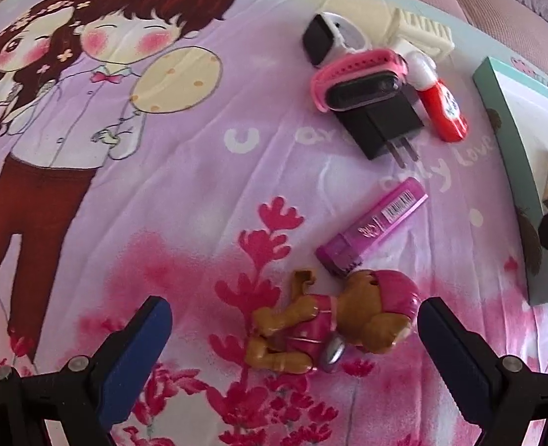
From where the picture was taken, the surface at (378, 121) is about 0.163 m away.
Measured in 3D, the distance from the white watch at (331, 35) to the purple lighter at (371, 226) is 0.133 m.
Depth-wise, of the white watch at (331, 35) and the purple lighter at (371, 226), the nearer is the purple lighter.
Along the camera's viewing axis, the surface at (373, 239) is 0.151 m out.
